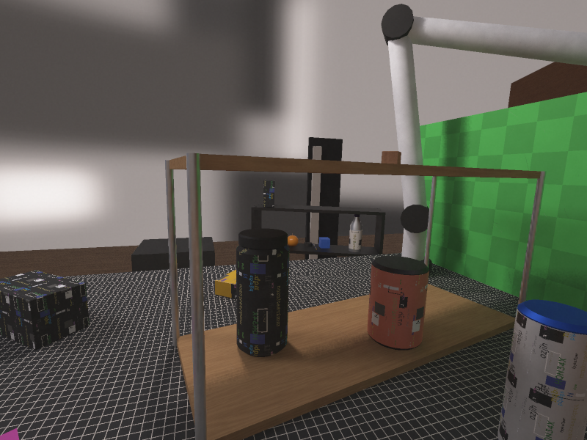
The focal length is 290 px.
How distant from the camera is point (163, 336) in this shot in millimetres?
426

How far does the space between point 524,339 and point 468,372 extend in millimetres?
159

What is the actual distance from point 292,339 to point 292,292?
0.619 ft

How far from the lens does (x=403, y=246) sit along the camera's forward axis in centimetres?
73.3

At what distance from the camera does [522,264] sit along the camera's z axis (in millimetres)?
590

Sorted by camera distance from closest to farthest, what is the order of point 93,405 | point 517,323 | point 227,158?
point 227,158 < point 517,323 < point 93,405

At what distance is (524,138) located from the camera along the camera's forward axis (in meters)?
0.58

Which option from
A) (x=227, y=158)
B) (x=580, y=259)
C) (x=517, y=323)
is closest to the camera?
(x=227, y=158)

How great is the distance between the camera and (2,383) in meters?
0.33

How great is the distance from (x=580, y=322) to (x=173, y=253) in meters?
0.41

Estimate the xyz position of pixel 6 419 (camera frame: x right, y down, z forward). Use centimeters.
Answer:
(-27.2, 19.0, 27.9)

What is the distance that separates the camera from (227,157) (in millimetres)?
220

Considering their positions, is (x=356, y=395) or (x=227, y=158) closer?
(x=227, y=158)

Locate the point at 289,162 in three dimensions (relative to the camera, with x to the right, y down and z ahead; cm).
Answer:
(-0.3, -4.8, 24.5)

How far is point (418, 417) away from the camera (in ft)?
0.96

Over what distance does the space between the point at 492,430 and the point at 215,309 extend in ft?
1.33

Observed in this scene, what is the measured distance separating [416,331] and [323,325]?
131 millimetres

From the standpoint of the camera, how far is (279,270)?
35.0cm

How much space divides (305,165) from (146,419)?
28.6 cm

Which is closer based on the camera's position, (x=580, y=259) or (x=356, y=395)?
(x=356, y=395)

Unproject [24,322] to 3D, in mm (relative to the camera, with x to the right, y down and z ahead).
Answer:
(-354, 135, 386)

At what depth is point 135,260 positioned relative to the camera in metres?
1.43

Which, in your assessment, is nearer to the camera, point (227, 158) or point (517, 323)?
point (227, 158)
